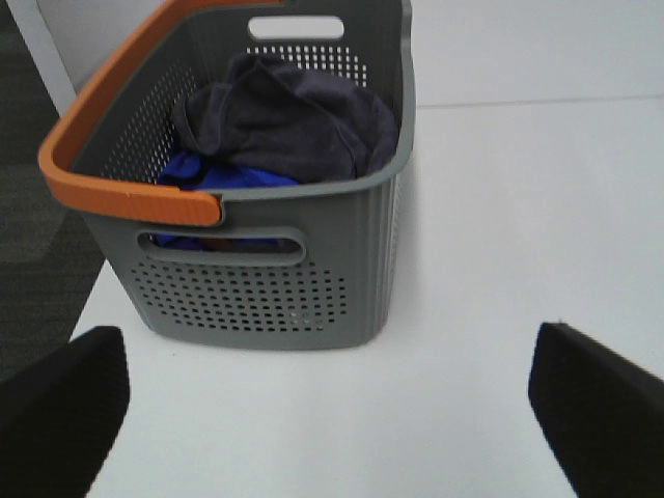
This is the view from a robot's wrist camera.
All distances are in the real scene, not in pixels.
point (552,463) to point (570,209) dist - 294 millimeters.
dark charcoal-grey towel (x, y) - (285,118)
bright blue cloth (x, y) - (209,180)
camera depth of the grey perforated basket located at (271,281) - 382 millimeters.
